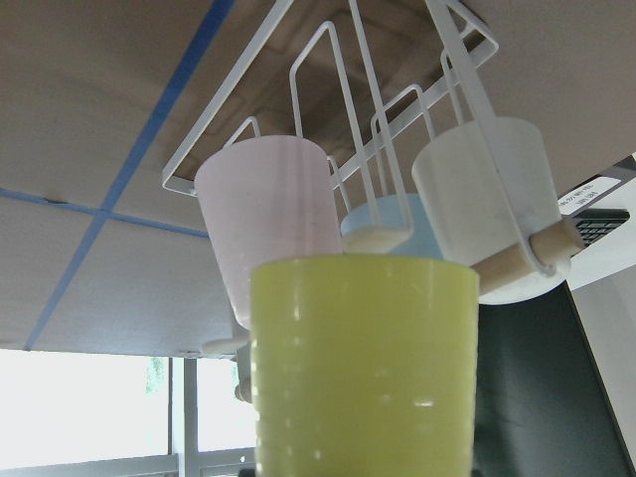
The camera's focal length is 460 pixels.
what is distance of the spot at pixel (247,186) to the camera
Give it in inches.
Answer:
approx. 8.6 inches
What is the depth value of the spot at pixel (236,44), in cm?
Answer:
approx. 27.3 centimeters
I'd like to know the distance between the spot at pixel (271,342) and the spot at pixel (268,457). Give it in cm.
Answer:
approx. 2.8 centimeters
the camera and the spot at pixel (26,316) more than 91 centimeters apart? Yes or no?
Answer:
no
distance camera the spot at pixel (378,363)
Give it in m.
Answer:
approx. 0.103 meters
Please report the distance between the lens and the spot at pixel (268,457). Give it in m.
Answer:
approx. 0.114 meters
